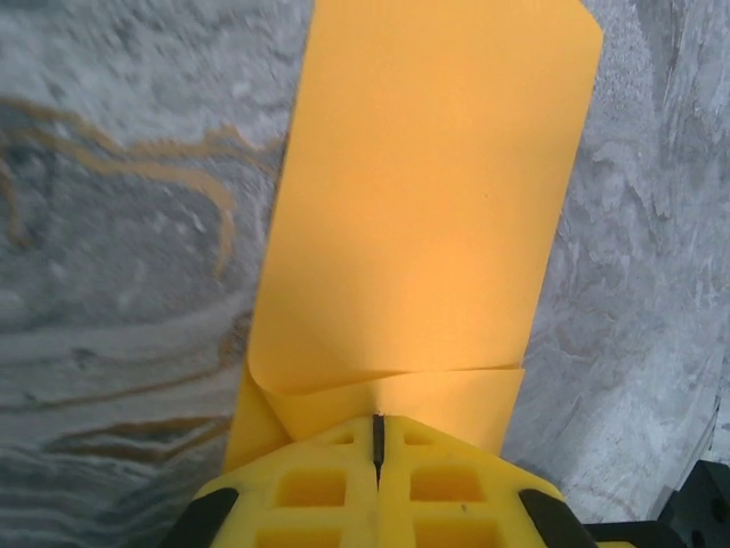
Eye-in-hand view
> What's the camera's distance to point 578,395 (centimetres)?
18.7 centimetres
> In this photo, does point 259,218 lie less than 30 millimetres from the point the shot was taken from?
no
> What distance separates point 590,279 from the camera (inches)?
6.8 inches
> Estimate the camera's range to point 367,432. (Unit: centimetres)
8.2 centimetres
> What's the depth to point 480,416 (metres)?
0.125 metres
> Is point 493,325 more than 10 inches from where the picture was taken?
no
